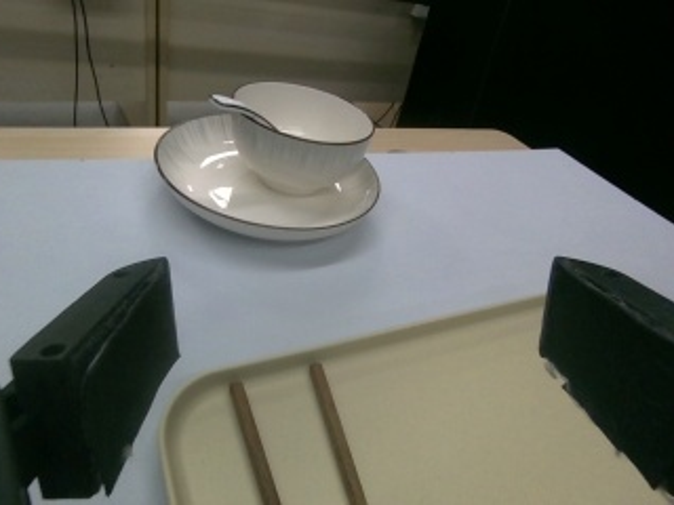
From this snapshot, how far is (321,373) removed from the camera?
254mm

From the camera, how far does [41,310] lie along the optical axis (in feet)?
0.803

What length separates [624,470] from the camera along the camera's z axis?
0.261 m

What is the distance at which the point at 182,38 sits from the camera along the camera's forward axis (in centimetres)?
133.7

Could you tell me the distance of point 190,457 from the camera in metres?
0.201

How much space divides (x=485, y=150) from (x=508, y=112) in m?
0.656

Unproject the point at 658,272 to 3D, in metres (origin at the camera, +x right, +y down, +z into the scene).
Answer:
(0.307, 0.019, 0.451)

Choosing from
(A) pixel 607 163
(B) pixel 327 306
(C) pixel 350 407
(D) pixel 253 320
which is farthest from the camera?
(A) pixel 607 163

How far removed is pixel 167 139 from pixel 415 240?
0.222 metres

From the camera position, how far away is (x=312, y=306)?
301mm

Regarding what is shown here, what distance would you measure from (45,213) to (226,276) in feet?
0.441

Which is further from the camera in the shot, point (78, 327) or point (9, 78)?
point (9, 78)

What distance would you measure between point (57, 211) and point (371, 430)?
0.256 m

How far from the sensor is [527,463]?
24.8cm

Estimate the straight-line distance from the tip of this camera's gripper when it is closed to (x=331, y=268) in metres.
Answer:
0.222

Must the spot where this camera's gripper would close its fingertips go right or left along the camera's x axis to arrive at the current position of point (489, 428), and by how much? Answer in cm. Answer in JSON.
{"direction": "right", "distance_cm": 8.1}

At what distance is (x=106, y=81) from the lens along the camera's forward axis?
4.293ft

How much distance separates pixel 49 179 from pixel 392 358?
282 millimetres

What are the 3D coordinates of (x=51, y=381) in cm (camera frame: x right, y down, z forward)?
(-3.9, 1.8, 6.0)

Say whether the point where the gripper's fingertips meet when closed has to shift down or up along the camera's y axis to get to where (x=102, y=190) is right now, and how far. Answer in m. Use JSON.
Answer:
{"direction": "up", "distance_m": 0.055}

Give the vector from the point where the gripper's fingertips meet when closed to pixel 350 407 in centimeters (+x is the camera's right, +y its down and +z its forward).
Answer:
(0.3, 7.5, 13.1)

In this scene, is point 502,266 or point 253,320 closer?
point 253,320

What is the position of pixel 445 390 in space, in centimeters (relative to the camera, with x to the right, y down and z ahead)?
(6.3, 8.1, 27.0)

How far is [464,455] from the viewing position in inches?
9.48

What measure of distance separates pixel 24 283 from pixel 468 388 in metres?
0.269

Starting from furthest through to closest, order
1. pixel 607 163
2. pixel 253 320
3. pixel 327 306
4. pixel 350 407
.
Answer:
pixel 607 163 > pixel 327 306 > pixel 253 320 > pixel 350 407
